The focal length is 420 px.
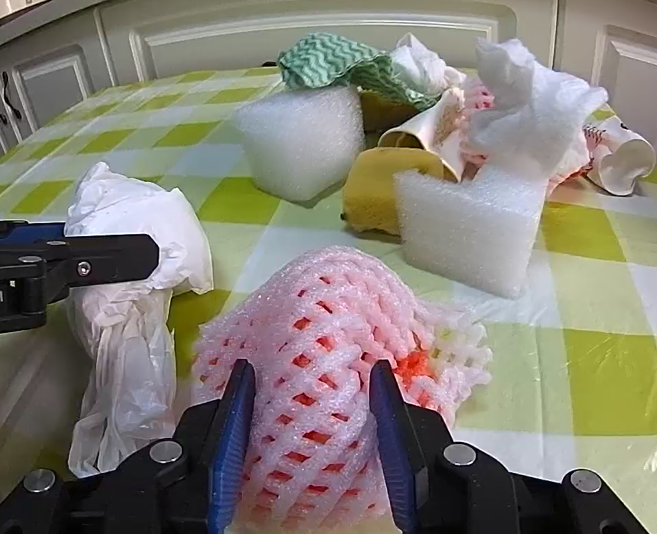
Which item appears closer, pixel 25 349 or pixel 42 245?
pixel 42 245

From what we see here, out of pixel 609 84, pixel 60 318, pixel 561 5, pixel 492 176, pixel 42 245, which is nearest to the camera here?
pixel 42 245

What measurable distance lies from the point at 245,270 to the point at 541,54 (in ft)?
1.709

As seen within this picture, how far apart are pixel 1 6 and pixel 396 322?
1377 millimetres

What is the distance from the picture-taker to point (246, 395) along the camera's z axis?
0.344 ft

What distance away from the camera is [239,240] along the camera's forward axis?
251 mm

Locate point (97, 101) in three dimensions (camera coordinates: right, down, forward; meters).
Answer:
(-0.370, -0.268, 0.572)

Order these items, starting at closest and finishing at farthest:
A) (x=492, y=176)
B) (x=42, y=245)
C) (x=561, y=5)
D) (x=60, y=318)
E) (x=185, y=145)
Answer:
1. (x=42, y=245)
2. (x=492, y=176)
3. (x=60, y=318)
4. (x=185, y=145)
5. (x=561, y=5)

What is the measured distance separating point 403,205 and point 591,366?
0.390 feet

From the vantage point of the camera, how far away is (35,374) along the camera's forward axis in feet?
0.598

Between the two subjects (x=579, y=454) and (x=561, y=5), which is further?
(x=561, y=5)

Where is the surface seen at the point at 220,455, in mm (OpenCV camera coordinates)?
(-22, 38, 78)

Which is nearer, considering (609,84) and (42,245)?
(42,245)

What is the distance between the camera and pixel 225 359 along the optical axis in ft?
0.434

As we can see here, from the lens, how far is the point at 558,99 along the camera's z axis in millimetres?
154

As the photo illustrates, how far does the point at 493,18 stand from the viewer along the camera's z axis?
47.3 centimetres

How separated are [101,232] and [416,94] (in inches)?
8.59

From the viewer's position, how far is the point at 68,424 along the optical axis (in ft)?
0.527

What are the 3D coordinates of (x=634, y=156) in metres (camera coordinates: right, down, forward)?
(0.222, -0.080, 0.240)

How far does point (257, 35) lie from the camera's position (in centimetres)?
56.7

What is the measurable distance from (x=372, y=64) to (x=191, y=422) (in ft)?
0.750

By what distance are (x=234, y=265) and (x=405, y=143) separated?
13.9 cm

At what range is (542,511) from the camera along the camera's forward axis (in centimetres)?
6.6
